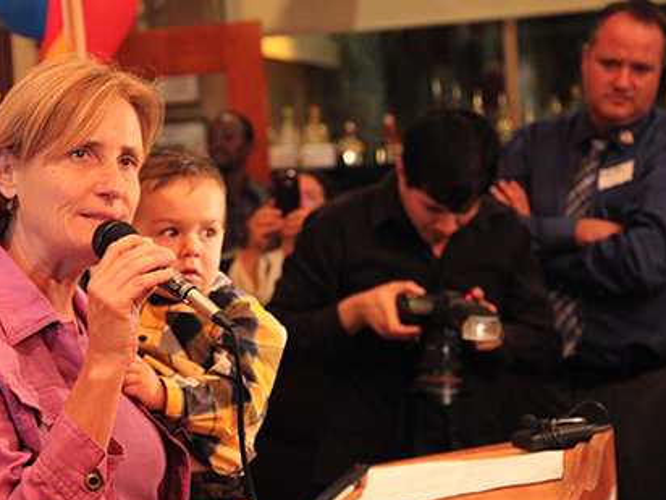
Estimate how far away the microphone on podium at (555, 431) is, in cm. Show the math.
Opposite edges: (517, 429), (606, 431)
True size ≈ 18.8 cm
Size in the image = √((606 - 517)² + (431 - 429)²) = 89 px
Focal length ≈ 980 px
Depth = focal length · true size / size in the image = 980 · 18.8 / 89 = 207.0 cm
